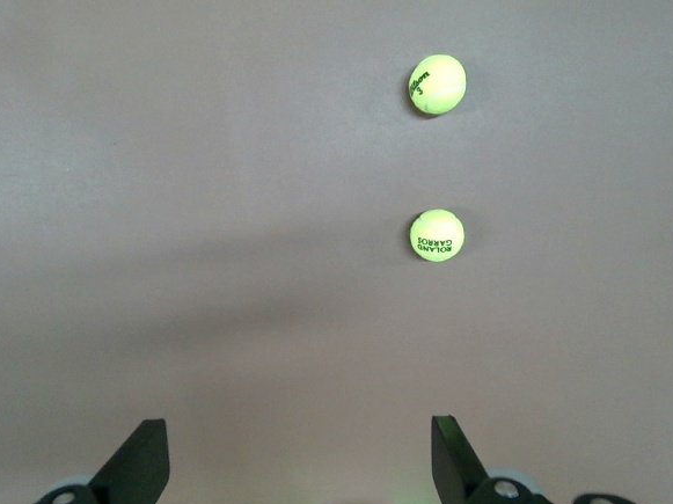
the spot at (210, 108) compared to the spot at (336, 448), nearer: the spot at (210, 108)
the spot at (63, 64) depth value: 0.583 m
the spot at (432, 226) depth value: 0.569 m
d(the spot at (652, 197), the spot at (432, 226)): 0.316 m
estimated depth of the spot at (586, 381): 0.669 m
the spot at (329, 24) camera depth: 0.574 m
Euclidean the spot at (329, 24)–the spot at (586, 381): 0.625 m
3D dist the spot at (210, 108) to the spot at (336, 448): 0.536 m
